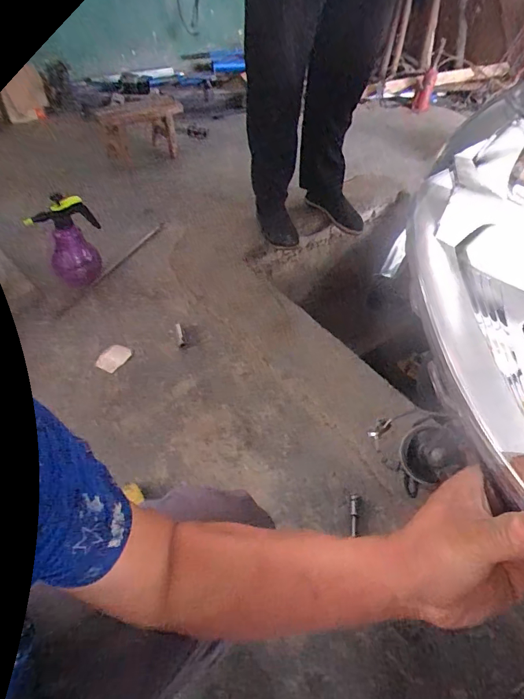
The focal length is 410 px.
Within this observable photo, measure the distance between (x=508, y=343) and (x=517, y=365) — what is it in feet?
0.098

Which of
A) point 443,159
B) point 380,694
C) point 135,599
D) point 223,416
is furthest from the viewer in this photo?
point 223,416

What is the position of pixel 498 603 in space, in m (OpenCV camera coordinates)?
(0.153, 0.164, 0.265)

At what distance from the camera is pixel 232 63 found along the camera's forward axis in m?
2.190

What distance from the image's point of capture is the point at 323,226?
1518mm

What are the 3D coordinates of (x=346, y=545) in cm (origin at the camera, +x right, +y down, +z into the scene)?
(6.4, 14.8, 30.8)

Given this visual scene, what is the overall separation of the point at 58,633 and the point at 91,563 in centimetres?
17.6

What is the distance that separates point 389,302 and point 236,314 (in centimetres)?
83.2

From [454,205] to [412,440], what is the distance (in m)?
0.374

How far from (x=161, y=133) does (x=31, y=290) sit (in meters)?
0.978

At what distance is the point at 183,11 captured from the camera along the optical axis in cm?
184.3

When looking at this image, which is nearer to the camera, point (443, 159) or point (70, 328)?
point (443, 159)

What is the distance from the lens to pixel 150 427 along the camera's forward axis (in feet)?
3.034

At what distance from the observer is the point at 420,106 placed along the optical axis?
2431mm

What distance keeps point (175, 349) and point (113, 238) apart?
561 mm

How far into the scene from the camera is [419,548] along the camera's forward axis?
272 millimetres

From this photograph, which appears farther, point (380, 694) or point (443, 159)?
point (380, 694)

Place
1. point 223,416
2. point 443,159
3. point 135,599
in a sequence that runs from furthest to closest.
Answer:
point 223,416
point 443,159
point 135,599

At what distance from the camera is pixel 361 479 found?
88.0 cm

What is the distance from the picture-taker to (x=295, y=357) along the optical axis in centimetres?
107.7

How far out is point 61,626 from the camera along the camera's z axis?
1.294 ft

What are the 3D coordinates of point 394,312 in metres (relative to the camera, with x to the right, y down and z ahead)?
(0.566, -0.157, 1.751)

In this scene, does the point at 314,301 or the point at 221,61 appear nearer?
the point at 314,301
